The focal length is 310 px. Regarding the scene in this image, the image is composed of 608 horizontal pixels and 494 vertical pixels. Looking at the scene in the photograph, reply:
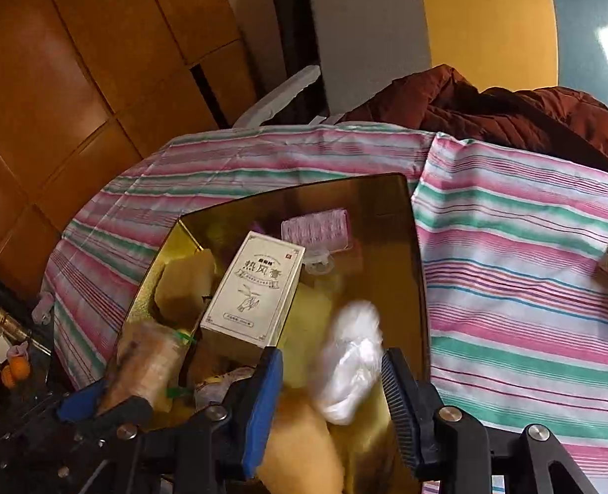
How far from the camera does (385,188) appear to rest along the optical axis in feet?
0.94

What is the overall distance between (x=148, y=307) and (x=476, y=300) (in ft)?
1.06

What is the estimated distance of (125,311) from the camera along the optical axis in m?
0.37

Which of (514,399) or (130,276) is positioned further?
(130,276)

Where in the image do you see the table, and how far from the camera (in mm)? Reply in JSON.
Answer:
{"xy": [530, 349], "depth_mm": 177}

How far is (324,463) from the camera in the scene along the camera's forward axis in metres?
0.12

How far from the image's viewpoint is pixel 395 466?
0.15 m

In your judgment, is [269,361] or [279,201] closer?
[269,361]

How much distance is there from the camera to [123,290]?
1.316 ft

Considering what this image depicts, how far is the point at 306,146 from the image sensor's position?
477mm

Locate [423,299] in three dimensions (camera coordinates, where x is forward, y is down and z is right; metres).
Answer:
(0.180, 0.032, 0.075)

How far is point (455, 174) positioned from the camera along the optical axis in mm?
337

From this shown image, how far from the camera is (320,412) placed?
14.6 cm

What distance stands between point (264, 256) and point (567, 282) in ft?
0.89

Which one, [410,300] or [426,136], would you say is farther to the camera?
[426,136]

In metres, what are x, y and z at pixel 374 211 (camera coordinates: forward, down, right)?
(0.307, -0.037, 0.072)

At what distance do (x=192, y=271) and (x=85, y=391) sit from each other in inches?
7.08

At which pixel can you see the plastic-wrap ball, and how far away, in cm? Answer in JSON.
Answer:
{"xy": [351, 364], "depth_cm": 16.4}

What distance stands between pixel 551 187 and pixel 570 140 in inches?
6.52
